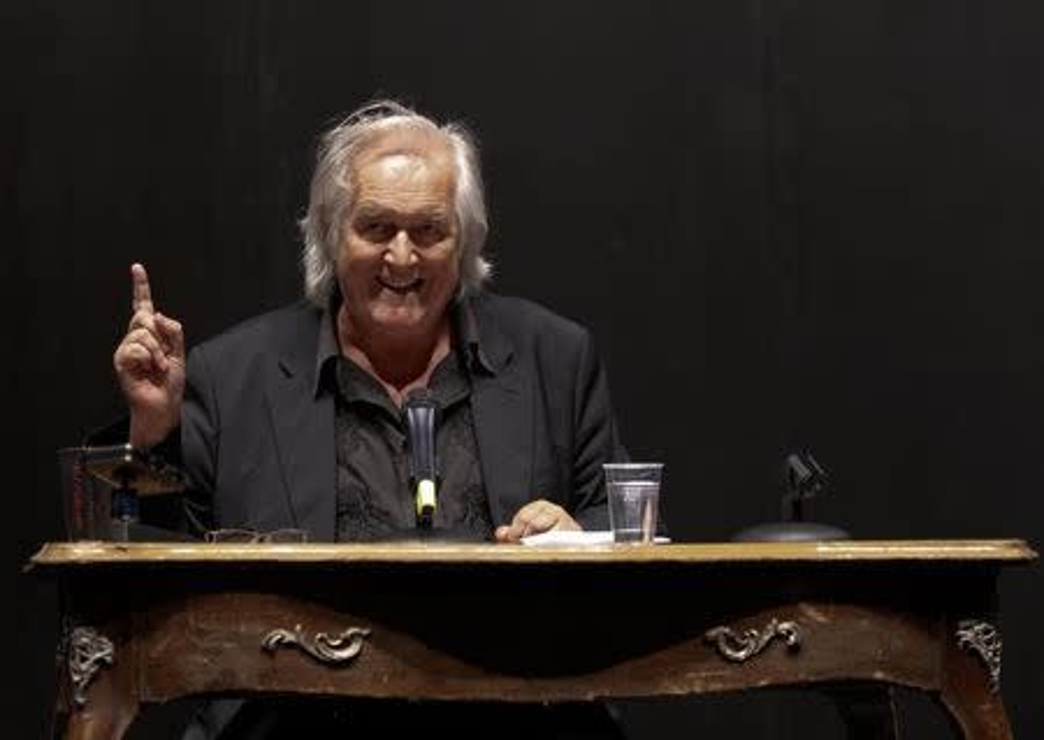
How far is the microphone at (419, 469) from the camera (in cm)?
494.5
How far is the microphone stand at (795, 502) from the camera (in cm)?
487.5
